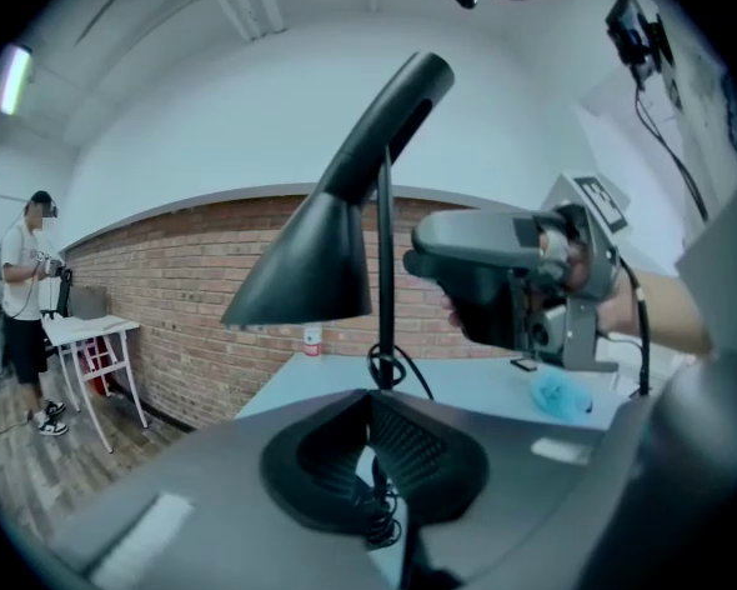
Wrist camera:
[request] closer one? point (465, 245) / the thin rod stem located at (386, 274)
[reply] point (465, 245)
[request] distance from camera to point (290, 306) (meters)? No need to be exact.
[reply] approx. 0.11 m
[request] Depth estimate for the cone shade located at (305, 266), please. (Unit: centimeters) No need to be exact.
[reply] approx. 12 cm
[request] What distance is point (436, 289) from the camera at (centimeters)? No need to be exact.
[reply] approx. 77 cm
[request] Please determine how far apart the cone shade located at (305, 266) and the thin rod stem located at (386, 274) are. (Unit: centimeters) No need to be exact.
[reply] approx. 5 cm
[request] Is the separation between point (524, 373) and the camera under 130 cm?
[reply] yes
